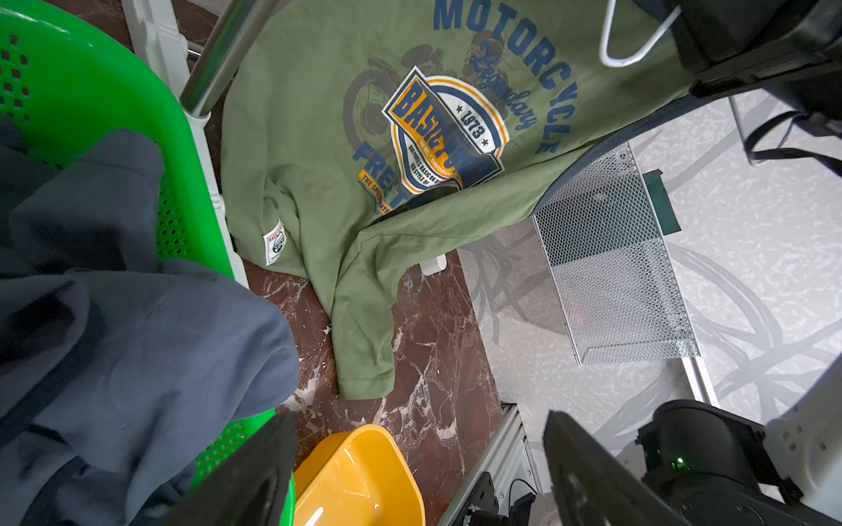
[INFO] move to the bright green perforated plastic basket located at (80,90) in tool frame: Left: 23.2cm, up: 9.5cm, forward: 16.8cm.
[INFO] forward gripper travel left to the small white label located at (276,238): 23.4cm.
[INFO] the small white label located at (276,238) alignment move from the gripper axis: Left: 15.5cm, down: 3.5cm.
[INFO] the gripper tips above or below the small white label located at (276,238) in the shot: Below.
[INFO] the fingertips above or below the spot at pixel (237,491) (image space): Above.
